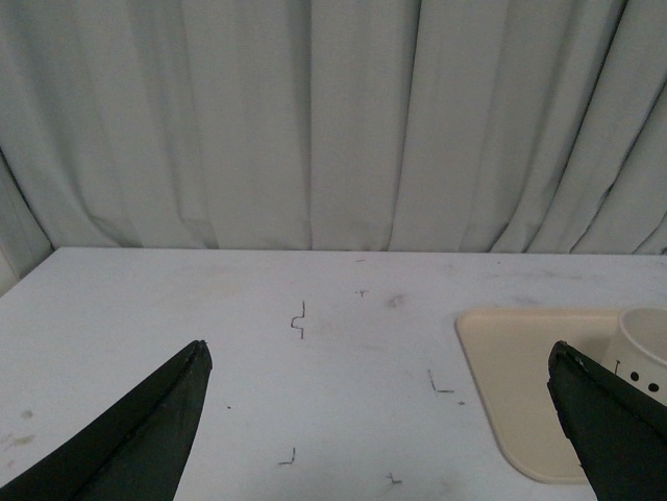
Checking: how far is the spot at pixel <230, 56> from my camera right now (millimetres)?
457 mm
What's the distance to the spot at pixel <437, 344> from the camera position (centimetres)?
47 cm
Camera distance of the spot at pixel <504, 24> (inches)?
18 in
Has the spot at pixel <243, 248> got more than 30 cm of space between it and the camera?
yep
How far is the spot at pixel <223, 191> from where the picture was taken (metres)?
0.56 m
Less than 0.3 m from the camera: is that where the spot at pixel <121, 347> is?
nope
